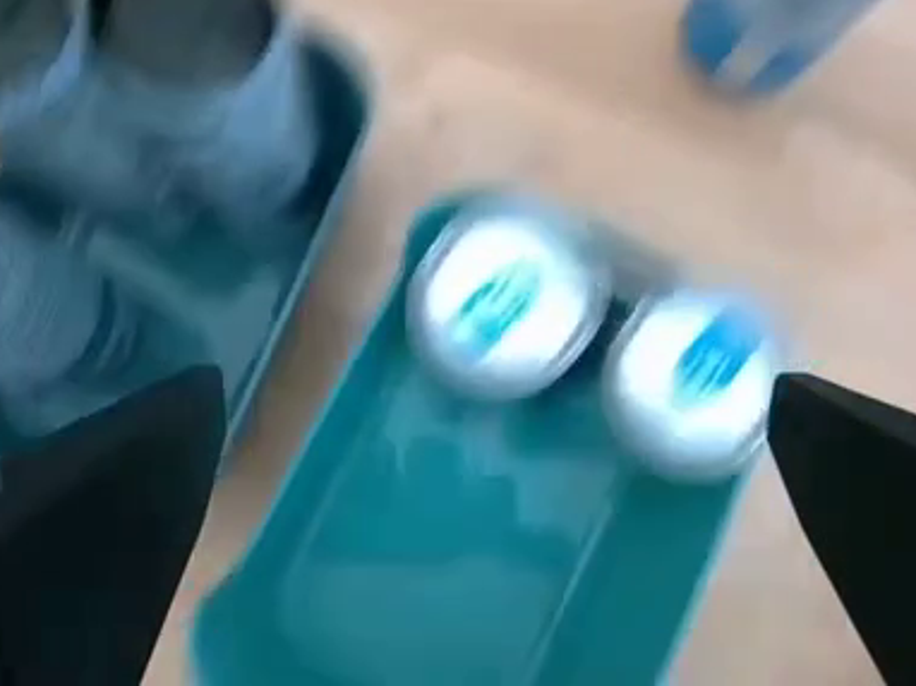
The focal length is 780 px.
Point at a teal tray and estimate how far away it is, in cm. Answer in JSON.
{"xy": [375, 540], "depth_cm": 32.6}
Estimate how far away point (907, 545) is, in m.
0.08
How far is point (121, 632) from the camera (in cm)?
7.8
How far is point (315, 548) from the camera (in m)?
0.32
